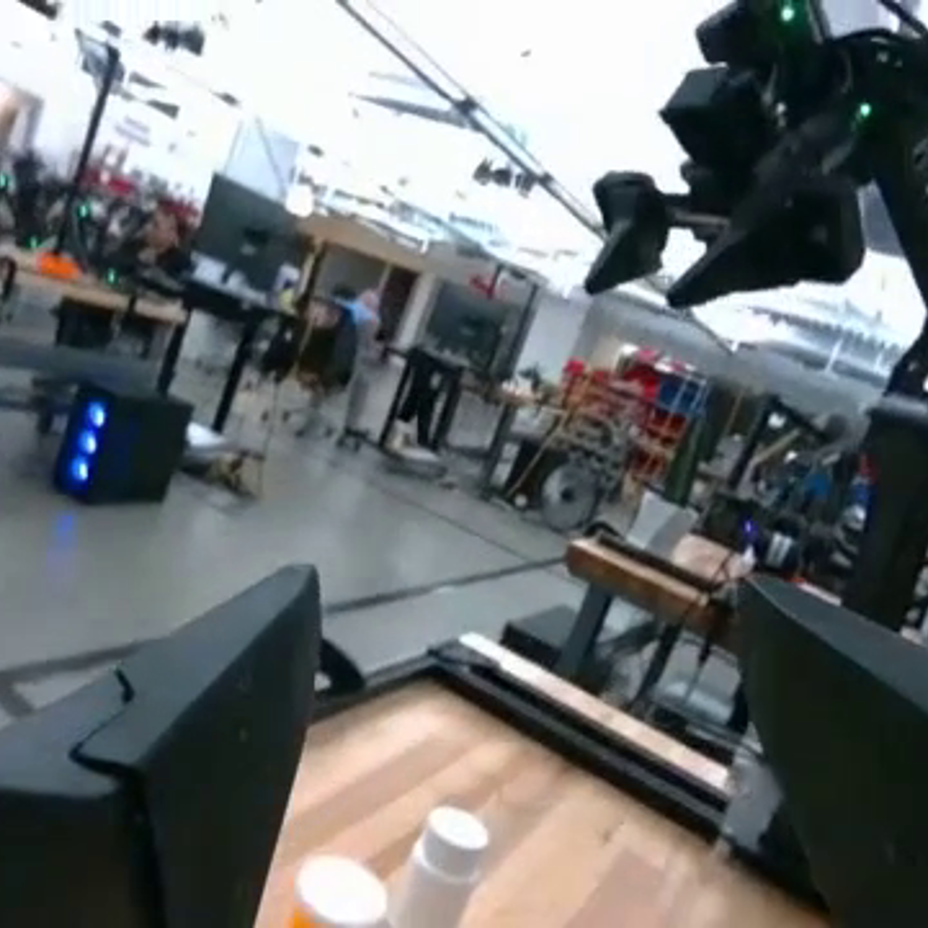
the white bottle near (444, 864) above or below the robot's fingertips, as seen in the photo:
Below
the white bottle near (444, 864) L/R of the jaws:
Left
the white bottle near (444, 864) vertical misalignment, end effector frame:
Down: 30.7 cm
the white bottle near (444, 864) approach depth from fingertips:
26.1 cm
